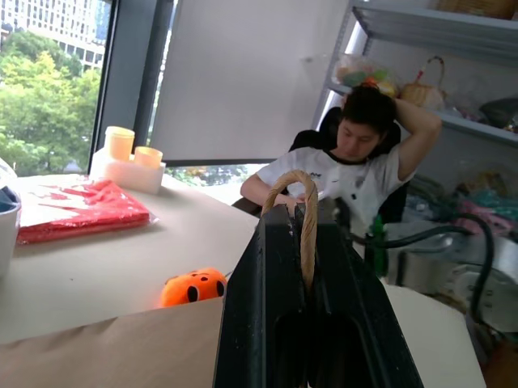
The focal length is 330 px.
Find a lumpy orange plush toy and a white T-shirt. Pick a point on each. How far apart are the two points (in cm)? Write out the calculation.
Lumpy orange plush toy: at (205, 283), depth: about 38.7 cm
White T-shirt: at (364, 185), depth: about 105.6 cm
Gap across the image: about 43.7 cm
Depth gap = 105.6 - 38.7 = 66.9 cm
Total distance = sqrt(gap across the image^2 + depth gap^2) = sqrt(43.7^2 + 66.9^2) = 79.9 cm
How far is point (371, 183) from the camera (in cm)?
105.3
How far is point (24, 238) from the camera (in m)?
0.418
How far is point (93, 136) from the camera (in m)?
1.005
